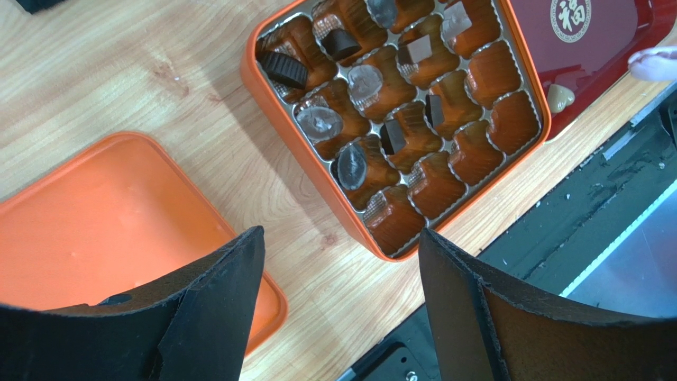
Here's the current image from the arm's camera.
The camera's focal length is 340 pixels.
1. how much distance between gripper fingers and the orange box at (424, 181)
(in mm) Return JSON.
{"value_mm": 165}
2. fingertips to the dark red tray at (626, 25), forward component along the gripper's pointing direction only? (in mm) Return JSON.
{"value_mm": 296}
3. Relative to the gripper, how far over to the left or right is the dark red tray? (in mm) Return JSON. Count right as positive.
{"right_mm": 303}
